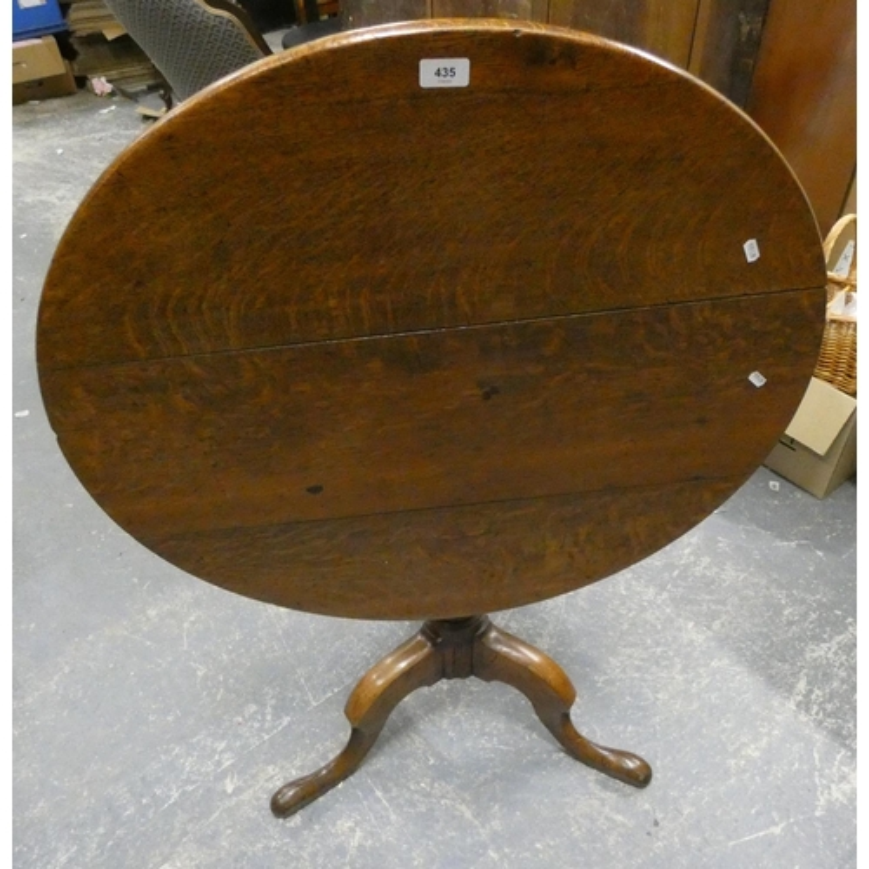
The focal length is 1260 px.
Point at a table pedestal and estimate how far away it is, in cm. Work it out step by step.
Position in the image: (459, 664)
Endpoints: (275, 793), (574, 689)
Size in pixels = √((574 - 275)² + (793 - 689)²) = 317 px
Real size ≈ 46.7 cm
Distance from the camera = focal length × real size / size in pixels = 1260 × 46.7 / 317 = 185.6 cm
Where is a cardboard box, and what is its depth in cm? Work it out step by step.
Position in the image: (819, 442)
Endpoints: (805, 489), (835, 388)
Size in pixels = √((835 - 805)² + (489 - 388)²) = 105 px
Real size ≈ 20.0 cm
Distance from the camera = focal length × real size / size in pixels = 1260 × 20.0 / 105 = 240.0 cm
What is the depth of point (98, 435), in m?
1.359
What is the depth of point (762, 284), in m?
1.341
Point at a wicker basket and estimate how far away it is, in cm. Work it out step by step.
Position in the image: (836, 322)
Endpoints: (840, 390), (842, 218)
Size in pixels = √((842 - 840)² + (390 - 218)²) = 172 px
Real size ≈ 32.0 cm
Distance from the camera = focal length × real size / size in pixels = 1260 × 32.0 / 172 = 234.4 cm
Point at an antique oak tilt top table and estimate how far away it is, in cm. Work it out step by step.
Position in the image: (433, 339)
Endpoints: (51, 416), (822, 263)
Size in pixels = √((822 - 51)² + (416 - 263)²) = 786 px
Real size ≈ 83.0 cm
Distance from the camera = focal length × real size / size in pixels = 1260 × 83.0 / 786 = 133.1 cm
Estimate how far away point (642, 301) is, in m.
1.342
